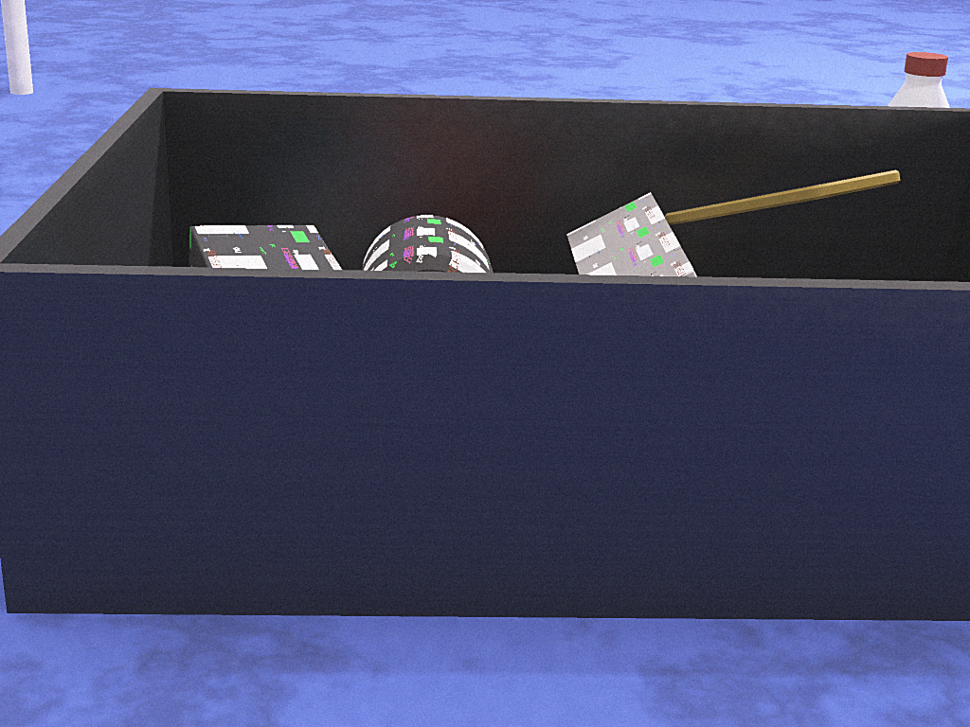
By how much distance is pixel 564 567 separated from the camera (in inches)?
25.01

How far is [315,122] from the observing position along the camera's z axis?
0.941 metres

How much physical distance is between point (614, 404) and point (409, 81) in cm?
135.1

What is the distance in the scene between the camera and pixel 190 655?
60.8 cm

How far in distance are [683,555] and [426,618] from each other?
0.412 feet

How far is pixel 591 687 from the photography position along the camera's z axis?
1.952 feet

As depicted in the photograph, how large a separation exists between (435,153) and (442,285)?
391 mm

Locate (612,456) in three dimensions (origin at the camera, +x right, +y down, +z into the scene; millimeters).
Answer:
(58, 43, 614)

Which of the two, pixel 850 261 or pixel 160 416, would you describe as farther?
pixel 850 261

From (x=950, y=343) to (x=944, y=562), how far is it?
11.4 centimetres

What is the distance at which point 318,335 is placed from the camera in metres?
0.586

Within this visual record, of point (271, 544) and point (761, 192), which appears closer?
point (271, 544)

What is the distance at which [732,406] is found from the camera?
606 millimetres

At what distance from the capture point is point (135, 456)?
0.605 m

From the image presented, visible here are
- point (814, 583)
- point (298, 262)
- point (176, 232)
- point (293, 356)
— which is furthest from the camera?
point (176, 232)

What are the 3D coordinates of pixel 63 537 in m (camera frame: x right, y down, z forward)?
(-0.194, 0.080, 0.620)

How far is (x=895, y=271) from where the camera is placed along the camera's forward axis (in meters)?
0.998

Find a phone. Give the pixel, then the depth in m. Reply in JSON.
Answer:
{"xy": [785, 197], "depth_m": 0.798}
